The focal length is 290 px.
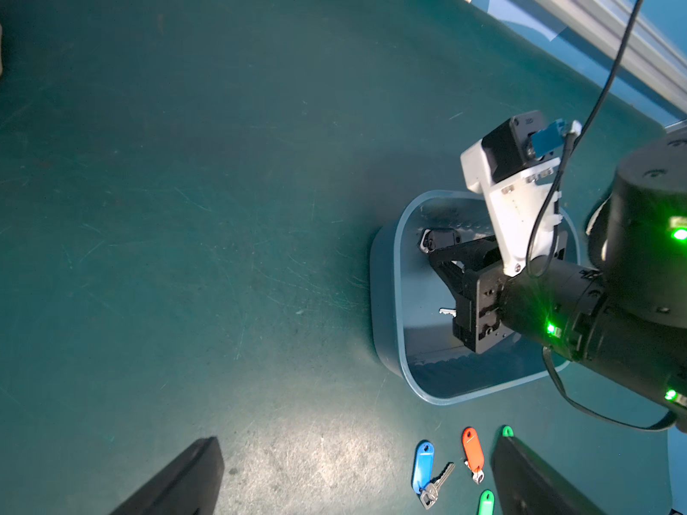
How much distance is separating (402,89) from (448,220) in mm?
137

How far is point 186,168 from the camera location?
22.4 centimetres

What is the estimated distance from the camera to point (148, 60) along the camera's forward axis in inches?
8.65

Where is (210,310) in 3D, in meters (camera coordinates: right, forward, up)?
(-0.100, 0.223, -0.038)

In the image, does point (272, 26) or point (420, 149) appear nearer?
point (272, 26)

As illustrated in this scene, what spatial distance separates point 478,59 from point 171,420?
463 millimetres

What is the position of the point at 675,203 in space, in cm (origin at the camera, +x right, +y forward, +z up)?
(12.8, 10.5, 2.0)

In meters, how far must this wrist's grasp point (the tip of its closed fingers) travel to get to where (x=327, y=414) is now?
0.18

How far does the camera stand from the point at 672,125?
0.54 metres

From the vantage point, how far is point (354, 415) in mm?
262

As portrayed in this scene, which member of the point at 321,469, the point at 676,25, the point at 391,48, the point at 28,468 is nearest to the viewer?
the point at 28,468

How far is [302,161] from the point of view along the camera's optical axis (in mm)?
258

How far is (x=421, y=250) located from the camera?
0.30 metres

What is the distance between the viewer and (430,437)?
292mm

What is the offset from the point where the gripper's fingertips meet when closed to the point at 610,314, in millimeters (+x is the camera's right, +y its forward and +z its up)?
(140, 55, 26)

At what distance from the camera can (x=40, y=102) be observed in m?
0.20

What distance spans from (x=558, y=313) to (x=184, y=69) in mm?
306

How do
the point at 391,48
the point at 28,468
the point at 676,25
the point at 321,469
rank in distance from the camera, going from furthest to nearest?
1. the point at 676,25
2. the point at 391,48
3. the point at 321,469
4. the point at 28,468

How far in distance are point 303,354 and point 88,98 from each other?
226 millimetres

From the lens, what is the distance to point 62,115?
19.9 cm

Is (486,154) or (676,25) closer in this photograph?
(486,154)

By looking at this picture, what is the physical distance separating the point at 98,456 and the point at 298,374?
0.449ft

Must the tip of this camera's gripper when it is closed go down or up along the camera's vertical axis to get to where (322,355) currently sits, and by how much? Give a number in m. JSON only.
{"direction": "down", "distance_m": 0.027}

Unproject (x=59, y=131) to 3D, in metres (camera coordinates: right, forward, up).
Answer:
(-0.181, 0.198, 0.075)

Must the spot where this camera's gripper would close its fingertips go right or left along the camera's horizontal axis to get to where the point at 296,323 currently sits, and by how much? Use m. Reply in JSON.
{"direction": "left", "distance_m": 0.044}

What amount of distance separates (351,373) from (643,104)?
26.36 inches
